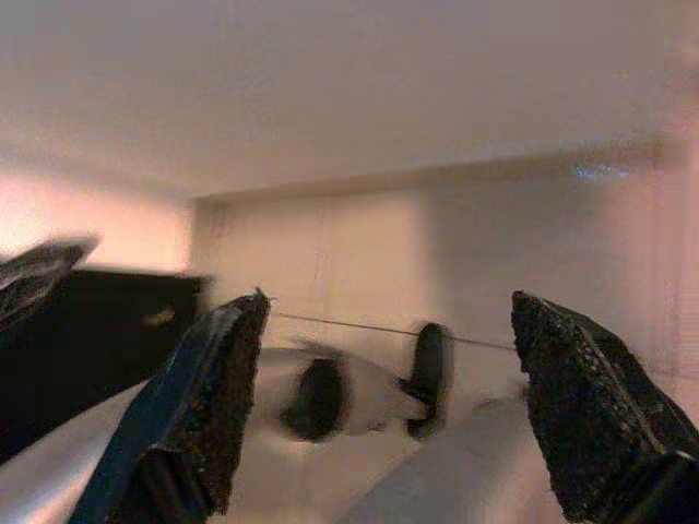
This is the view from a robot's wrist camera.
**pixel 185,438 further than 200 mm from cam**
nope

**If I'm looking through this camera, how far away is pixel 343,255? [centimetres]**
Roughly 85.2 cm.

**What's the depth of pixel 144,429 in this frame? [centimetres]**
It's roughly 7.0 cm from the lens.

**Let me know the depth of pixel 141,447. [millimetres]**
Looks like 67 mm.

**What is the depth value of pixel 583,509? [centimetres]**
Maybe 7.9 cm.

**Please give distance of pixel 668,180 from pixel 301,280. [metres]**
It's about 0.626 m.

